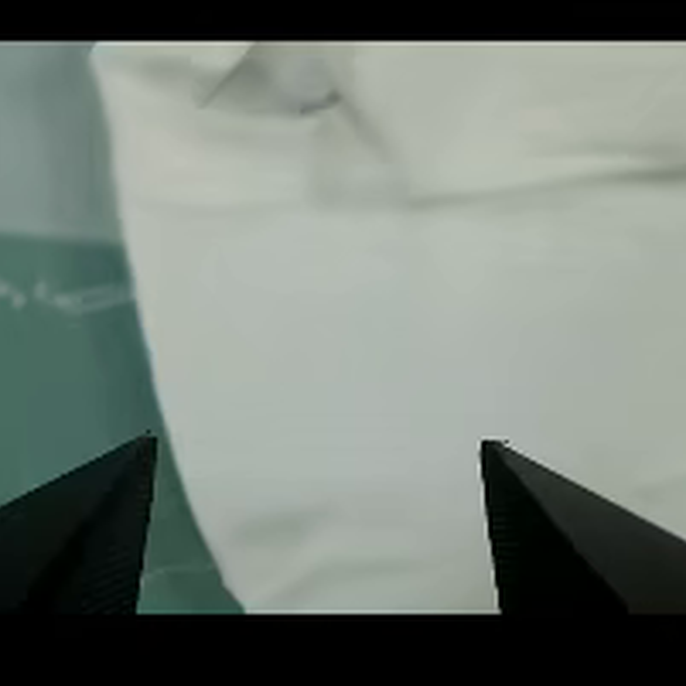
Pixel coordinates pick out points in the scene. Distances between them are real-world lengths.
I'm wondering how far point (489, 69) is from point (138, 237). 0.114 metres
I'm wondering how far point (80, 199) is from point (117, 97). 0.030 metres
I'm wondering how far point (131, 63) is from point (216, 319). 0.080 metres
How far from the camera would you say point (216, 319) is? 0.253 metres
